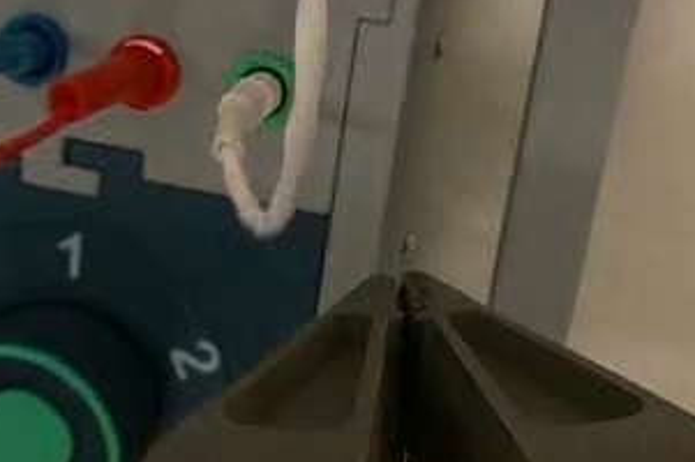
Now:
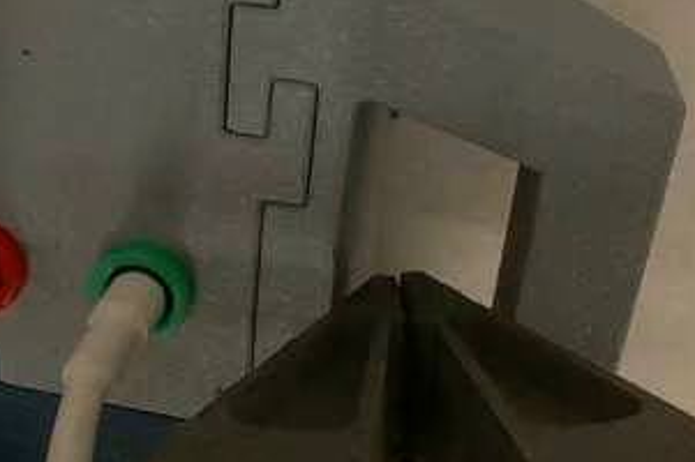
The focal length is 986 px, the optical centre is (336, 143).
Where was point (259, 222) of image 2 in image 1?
[355, 35]
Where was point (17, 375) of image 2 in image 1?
[156, 172]
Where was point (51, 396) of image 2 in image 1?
[180, 190]
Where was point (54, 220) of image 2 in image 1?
[204, 38]
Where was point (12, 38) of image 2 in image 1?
out of view
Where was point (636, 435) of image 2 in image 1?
on the gripper
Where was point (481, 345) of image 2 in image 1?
on the gripper
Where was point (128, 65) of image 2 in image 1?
out of view
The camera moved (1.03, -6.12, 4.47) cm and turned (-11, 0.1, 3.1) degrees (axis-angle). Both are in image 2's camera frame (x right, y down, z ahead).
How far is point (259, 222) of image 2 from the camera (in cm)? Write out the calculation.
In image 1: (355, 35)
Lens distortion: small
Without the rotation = (355, 35) rotated by (11, -0.1, -3.1) degrees = (343, -164)
Parallax in y = -164 - 222 = -386 px
Pixels from centre = -164 - 143 = -307 px
Depth = (focal length * move down - pixels from centre * move ahead) / parallax = (986 * (-6.12) - (-307) * 4.47) / (-386) = (-6034.32 - (-1372.29)) / (-386) = -4662.03 / (-386) = 12.1 cm
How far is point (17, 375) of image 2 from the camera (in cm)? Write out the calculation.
In image 1: (156, 172)
Lens distortion: small
Without the rotation = (156, 172) rotated by (11, -0.1, -3.1) degrees = (149, -9)
Parallax in y = -9 - 375 = -384 px
Pixels from centre = -9 - 143 = -152 px
Depth = (focal length * move down - pixels from centre * move ahead) / parallax = (986 * (-6.12) - (-152) * 4.47) / (-384) = (-6034.32 - (-679.44)) / (-384) = -5354.88 / (-384) = 13.9 cm
